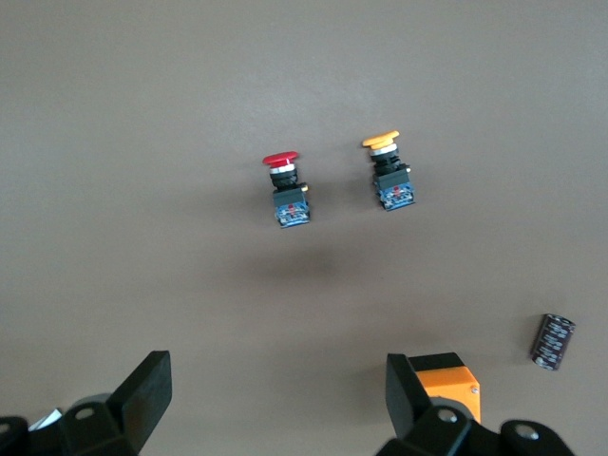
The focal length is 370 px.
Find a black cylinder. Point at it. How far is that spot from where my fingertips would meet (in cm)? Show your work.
Where the fingertips would meet: at (282, 363), depth ~ 16.4 cm
Black cylinder: at (552, 341), depth ~ 43.7 cm
Ahead = object depth - fingertip depth = 43.7 - 16.4 = 27.3 cm
Right of the fingertips ~ 30.6 cm
Down from the fingertips ~ 7.5 cm
Distance = sqrt(ahead**2 + right**2 + down**2) = sqrt(27.3**2 + 30.6**2 + 7.5**2) = 41.7 cm
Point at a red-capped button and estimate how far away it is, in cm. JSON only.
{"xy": [285, 196], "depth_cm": 39.1}
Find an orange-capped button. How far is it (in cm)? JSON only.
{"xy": [390, 176], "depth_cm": 38.9}
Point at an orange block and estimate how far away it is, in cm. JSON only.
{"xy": [446, 381], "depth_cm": 41.4}
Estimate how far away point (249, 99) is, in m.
0.397
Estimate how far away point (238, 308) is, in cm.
45.1
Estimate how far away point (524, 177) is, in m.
0.416
